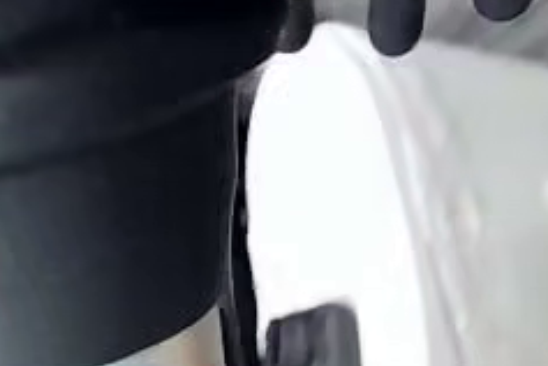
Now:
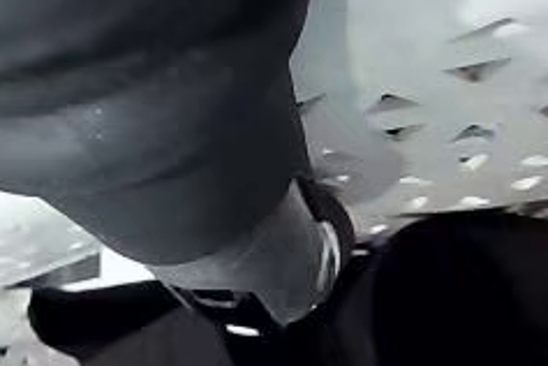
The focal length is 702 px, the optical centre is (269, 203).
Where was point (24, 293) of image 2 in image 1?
out of view
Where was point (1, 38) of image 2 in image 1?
on the gripper
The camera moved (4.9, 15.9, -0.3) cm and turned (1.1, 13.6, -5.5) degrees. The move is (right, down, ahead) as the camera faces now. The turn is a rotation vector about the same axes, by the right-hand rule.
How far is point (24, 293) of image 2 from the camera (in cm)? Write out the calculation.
Match in image 1: out of view, so can't triangulate
Depth ≈ 19.1 cm
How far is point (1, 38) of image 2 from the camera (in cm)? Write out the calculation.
Match in image 1: it moves with the camera, so can't triangulate
Depth ≈ 5.8 cm
